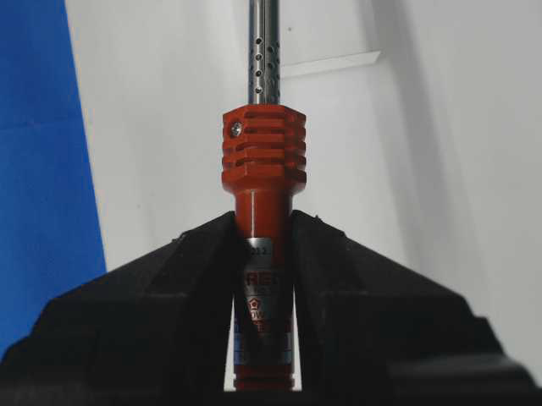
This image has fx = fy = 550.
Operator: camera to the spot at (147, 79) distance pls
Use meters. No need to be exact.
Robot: Maybe 0.26m.
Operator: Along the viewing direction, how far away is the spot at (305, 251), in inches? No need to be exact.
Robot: It's 5in away.
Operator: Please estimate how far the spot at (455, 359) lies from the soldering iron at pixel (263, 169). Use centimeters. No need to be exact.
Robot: The distance is about 9cm.
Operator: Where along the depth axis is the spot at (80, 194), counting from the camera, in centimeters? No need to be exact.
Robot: Somewhere near 26cm.
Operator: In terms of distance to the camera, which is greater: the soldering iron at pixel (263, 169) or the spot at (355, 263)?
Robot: It would be the soldering iron at pixel (263, 169).
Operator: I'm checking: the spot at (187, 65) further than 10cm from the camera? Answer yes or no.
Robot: yes
